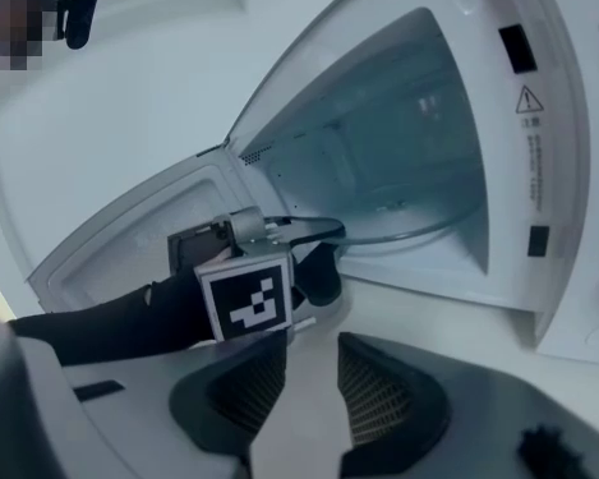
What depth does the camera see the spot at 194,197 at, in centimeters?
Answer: From where the picture was taken, the spot at 194,197 is about 26.0 centimeters away.
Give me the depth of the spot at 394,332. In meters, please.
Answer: Along the camera's viewing axis, the spot at 394,332 is 0.168 meters out.
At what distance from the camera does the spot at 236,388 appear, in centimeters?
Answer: In camera coordinates, the spot at 236,388 has a depth of 6.5 centimeters.
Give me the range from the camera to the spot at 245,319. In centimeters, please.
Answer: The camera is separated from the spot at 245,319 by 11.1 centimeters.
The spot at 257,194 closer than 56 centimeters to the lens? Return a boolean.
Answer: True
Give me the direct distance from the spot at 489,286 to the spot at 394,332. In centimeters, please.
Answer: A straight line from the spot at 489,286 to the spot at 394,332 would be 9.8 centimeters long.
